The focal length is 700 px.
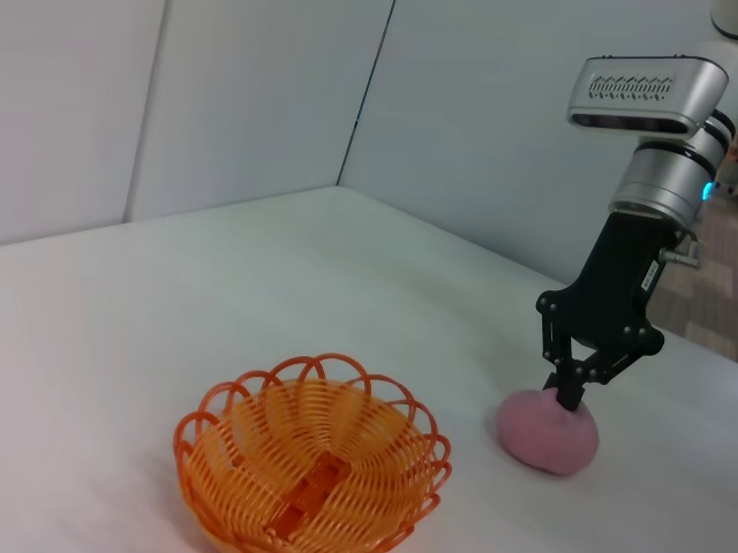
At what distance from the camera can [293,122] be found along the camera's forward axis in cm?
78.7

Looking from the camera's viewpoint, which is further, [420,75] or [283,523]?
[420,75]

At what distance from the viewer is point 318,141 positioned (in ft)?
2.806

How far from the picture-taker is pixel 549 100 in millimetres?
830

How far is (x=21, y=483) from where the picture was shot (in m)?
0.327

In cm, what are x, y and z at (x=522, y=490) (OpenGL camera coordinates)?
(10.1, -13.2, -44.1)

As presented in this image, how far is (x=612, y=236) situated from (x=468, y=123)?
446mm

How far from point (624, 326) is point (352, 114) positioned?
0.550 metres

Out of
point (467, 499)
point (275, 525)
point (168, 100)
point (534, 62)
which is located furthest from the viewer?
point (534, 62)

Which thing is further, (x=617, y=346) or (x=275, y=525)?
(x=617, y=346)

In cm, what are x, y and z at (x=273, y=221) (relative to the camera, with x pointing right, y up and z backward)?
(-9.3, 6.1, -74.4)

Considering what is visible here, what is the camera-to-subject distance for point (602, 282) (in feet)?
1.487

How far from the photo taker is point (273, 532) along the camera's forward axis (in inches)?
13.07

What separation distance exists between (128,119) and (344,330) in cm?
24.3

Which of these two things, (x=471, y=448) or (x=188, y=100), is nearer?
(x=471, y=448)

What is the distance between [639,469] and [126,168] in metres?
0.466

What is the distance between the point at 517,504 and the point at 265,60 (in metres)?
0.480

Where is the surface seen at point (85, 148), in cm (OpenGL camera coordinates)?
(-21.2, 10.1, -54.5)

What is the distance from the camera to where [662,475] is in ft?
1.671

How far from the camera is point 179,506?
1.129ft

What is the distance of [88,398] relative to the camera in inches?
15.58

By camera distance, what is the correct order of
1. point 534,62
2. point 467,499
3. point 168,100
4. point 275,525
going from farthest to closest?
1. point 534,62
2. point 168,100
3. point 467,499
4. point 275,525

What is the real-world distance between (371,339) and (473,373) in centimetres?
8.6
